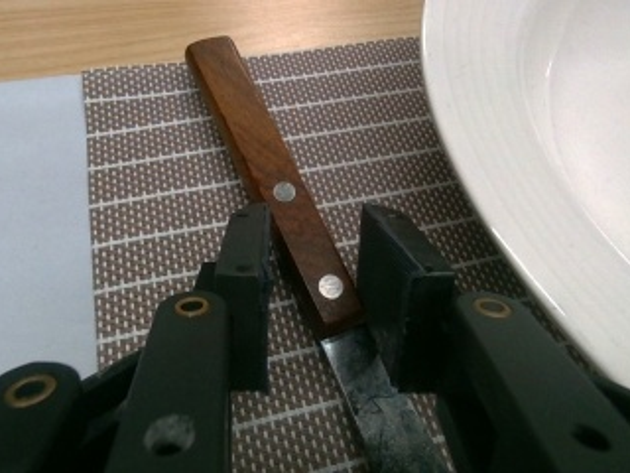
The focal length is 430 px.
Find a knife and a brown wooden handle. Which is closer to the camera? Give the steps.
Knife: at (400, 450), depth ~ 9.1 cm
Brown wooden handle: at (266, 170), depth ~ 11.4 cm
Depths: 9.1 < 11.4
Answer: knife
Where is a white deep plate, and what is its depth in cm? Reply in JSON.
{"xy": [558, 73], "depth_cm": 13.2}
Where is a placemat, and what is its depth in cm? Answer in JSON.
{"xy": [343, 93], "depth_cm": 14.3}
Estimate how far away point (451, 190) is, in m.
0.127
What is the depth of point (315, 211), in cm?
10.9
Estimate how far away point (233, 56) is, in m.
0.131
